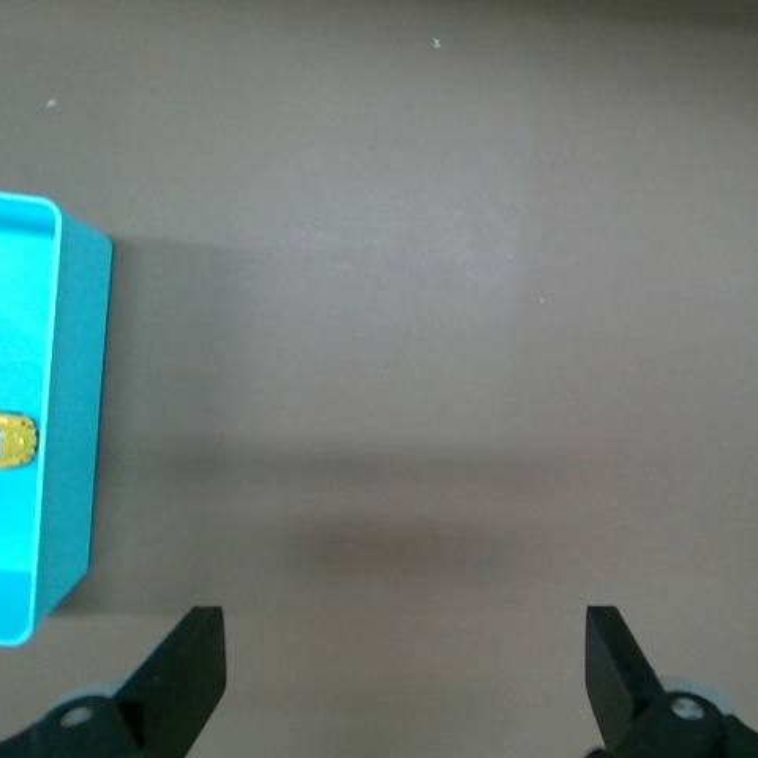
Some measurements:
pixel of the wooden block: not in the image
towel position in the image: not in the image
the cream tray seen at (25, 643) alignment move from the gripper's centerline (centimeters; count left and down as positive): not in this picture
